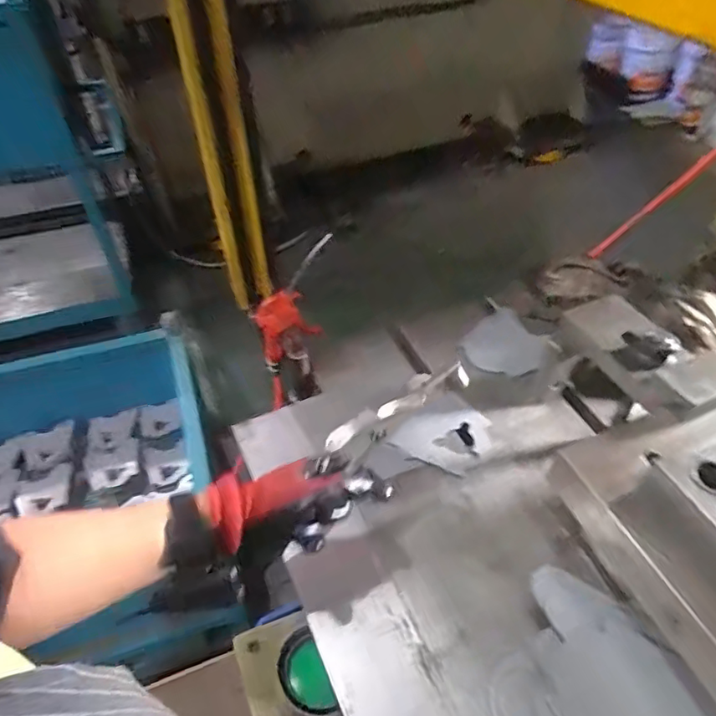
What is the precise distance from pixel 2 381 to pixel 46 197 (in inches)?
50.12

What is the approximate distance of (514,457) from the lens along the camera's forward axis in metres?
0.667

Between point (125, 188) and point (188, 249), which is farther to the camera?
point (188, 249)

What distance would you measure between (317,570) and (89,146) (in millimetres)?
1727

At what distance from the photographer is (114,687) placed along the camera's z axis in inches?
10.30

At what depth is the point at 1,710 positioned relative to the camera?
0.207 m

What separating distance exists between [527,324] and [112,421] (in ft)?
4.103

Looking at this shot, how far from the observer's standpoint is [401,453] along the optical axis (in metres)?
0.670

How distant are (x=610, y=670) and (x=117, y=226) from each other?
93.71 inches

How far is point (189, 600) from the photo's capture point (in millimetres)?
459

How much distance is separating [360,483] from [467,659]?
0.200 m

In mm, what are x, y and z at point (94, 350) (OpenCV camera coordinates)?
(-761, -21, 1583)

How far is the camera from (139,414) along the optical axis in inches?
62.29

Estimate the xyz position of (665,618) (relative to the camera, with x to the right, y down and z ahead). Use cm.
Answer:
(23.6, 20.0, 42.0)

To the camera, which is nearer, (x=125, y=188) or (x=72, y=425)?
(x=72, y=425)

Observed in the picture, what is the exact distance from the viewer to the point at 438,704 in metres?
0.487

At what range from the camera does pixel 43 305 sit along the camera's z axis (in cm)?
199.3

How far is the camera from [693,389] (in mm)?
514

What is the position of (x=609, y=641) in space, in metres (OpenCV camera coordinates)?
(0.206, 0.232, 0.449)

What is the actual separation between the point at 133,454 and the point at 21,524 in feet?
4.209

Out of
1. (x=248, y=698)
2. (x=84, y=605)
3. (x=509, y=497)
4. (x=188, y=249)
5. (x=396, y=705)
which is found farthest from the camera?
(x=188, y=249)

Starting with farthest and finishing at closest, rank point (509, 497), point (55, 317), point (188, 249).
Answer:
point (188, 249) → point (55, 317) → point (509, 497)

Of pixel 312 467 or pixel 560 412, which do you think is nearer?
pixel 312 467
